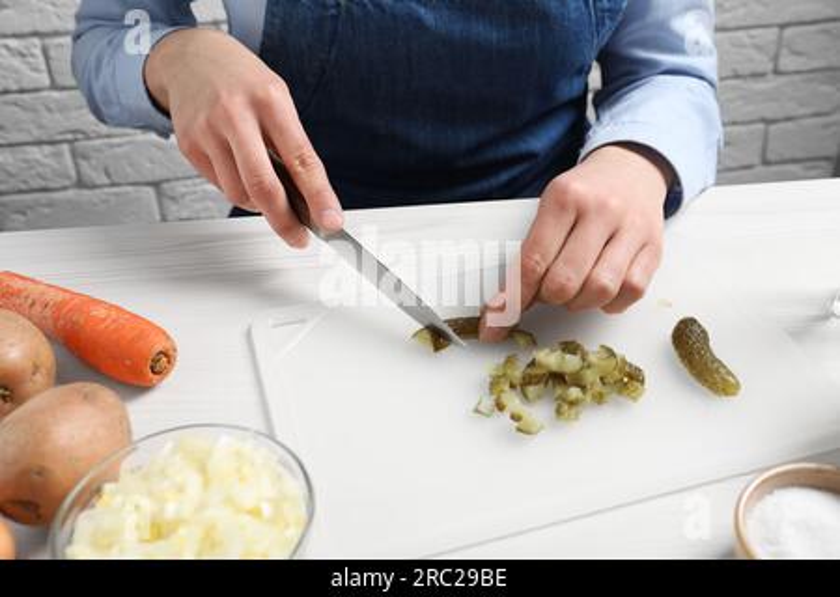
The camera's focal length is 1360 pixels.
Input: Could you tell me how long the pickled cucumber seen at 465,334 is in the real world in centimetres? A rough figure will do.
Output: Around 7 cm
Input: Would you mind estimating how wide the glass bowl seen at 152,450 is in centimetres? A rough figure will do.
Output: Around 12 cm
